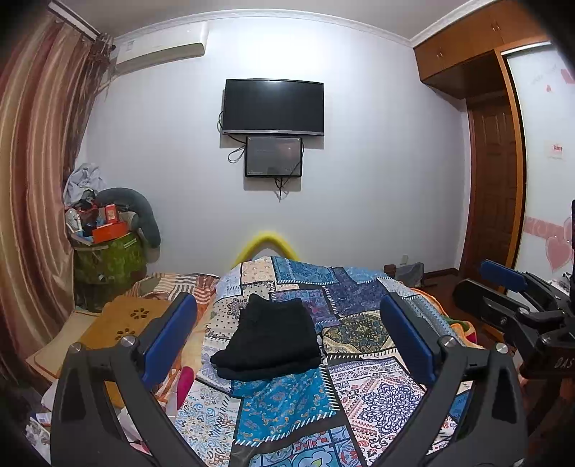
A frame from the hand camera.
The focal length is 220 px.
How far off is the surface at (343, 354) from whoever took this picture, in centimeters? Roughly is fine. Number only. 44
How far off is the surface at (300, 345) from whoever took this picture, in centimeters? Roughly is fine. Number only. 45
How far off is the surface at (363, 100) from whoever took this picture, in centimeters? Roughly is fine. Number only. 149
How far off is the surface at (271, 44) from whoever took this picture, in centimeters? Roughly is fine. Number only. 128
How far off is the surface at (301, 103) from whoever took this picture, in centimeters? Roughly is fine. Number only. 139
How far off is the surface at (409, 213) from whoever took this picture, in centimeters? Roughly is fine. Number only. 178
